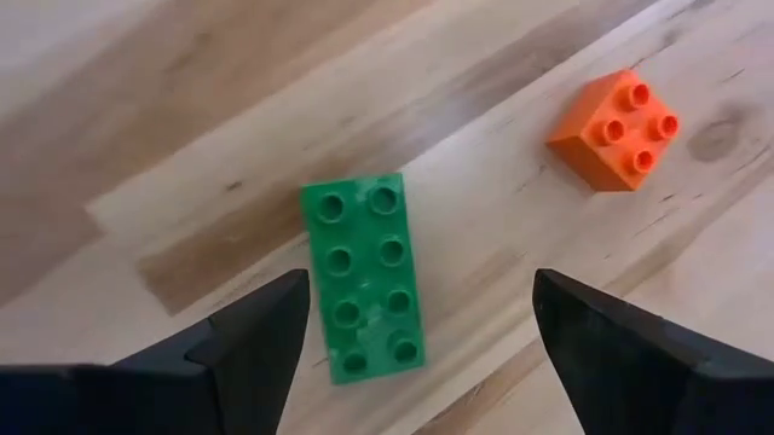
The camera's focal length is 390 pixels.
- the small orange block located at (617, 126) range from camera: 5.4 inches.
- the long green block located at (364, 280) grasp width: 1.2 inches.
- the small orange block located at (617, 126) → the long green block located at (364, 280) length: 4.1 inches.
